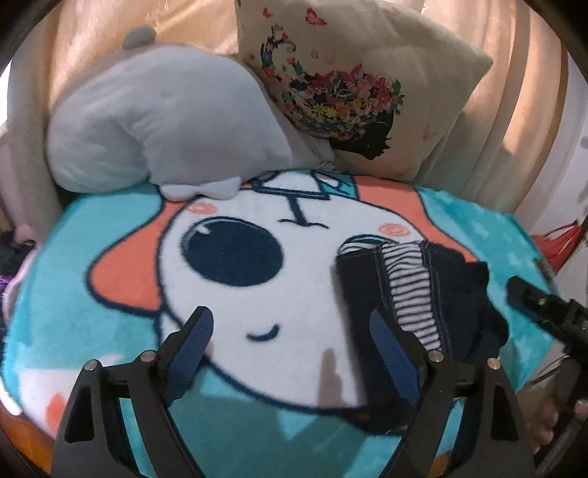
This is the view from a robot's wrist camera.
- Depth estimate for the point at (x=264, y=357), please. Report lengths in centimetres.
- Estimated at 14.5 cm.
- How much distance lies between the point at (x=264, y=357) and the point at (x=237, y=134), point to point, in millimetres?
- Best guess: 227 mm.
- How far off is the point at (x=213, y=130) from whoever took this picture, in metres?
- The camera is 0.212 m from the point at (x=213, y=130).
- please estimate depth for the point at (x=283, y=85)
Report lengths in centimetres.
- Roughly 23.1 cm from the viewpoint.
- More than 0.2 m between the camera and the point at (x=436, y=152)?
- yes
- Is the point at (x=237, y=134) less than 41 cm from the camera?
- yes
